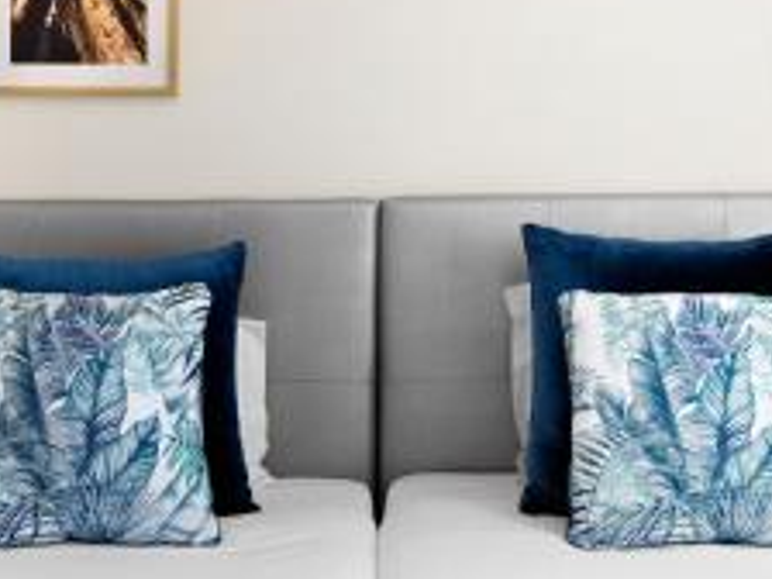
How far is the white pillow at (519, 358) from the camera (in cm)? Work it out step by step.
Edges: (512, 284), (521, 456)
Actual span ≈ 35.9 cm
Span in the image = sqrt((521 - 512)^2 + (456 - 284)^2) = 172 px
Focal length ≈ 1190 px
Depth = focal length * actual span / span in the image = 1190 * 35.9 / 172 = 248.4 cm
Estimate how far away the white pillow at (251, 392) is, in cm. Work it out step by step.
Edges: (250, 317), (255, 486)
Actual span ≈ 35.0 cm
Span in the image = sqrt((255 - 250)^2 + (486 - 317)^2) = 169 px
Depth = focal length * actual span / span in the image = 1190 * 35.0 / 169 = 246.4 cm
